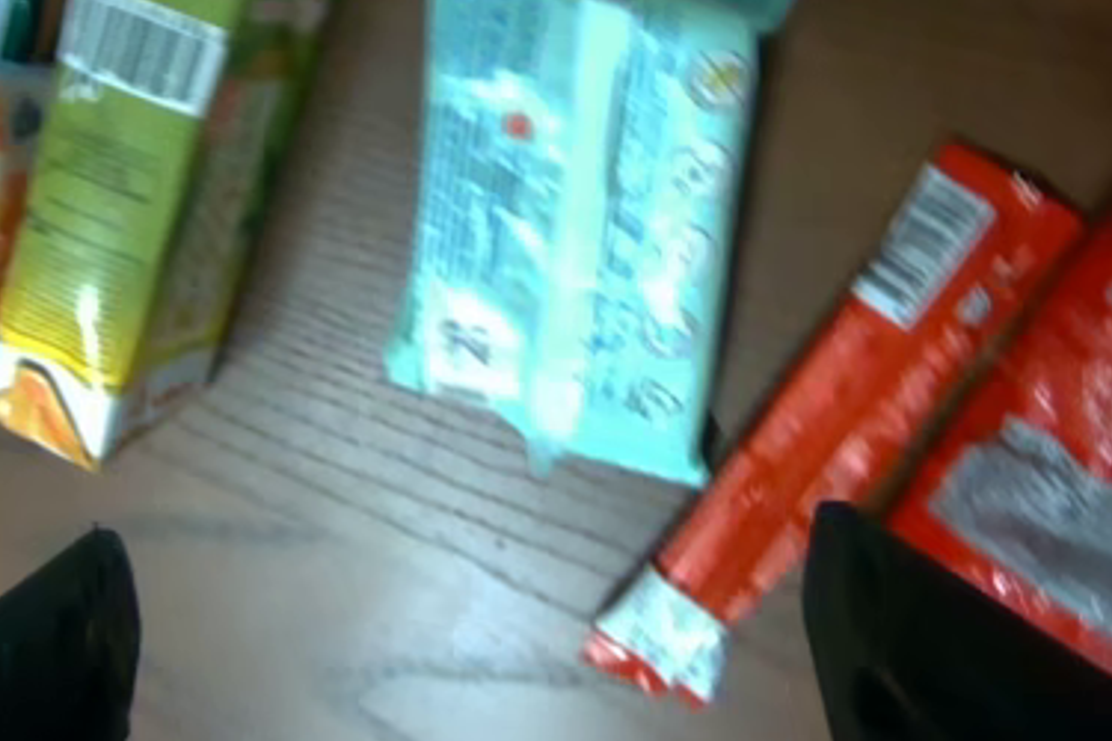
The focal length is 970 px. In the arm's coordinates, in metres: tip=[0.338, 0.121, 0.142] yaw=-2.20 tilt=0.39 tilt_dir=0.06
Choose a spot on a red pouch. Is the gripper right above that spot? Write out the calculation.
Red pouch: pixel (983, 232)
Where the gripper would land: (592, 330)
Gap right in the picture ≈ 0.082 m
Gap up in the picture ≈ 0.024 m
Picture right, in the arm's axes = (cos(yaw), sin(yaw)) = (cos(-2.20), sin(-2.20)) = (-0.589, -0.808)
Picture up, in the arm's axes = (-sin(yaw), cos(yaw)) = (0.808, -0.589)
Move = gap right × picture right + gap up × picture up = 0.082 × (-0.589, -0.808) + 0.024 × (0.808, -0.589) = (-0.029, -0.080) m
Target = tip + move = (0.338, 0.121) + (-0.029, -0.080) = (0.309, 0.041) m
Length of the move = √((-0.029)² + (-0.080)²) = 0.085 m
Lined up (within 0.02 m)? 0.085 ≥ 0.02, so no
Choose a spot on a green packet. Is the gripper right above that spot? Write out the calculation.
Green packet: pixel (594, 31)
Where the gripper would land: (592, 330)
Gap right in the picture ≈ -0.001 m
Gap up in the picture ≈ 0.066 m
Picture right, in the arm's axes = (cos(yaw), sin(yaw)) = (cos(-2.20), sin(-2.20)) = (-0.589, -0.808)
Picture up, in the arm's axes = (-sin(yaw), cos(yaw)) = (0.808, -0.589)
Move = gap right × picture right + gap up × picture up = -0.001 × (-0.589, -0.808) + 0.066 × (0.808, -0.589) = (0.054, -0.038) m
Target = tip + move = (0.338, 0.121) + (0.054, -0.038) = (0.392, 0.083) m
Length of the move = √(0.054² + (-0.038)²) = 0.066 m
Lined up (within 0.02 m)? 0.066 ≥ 0.02, so no
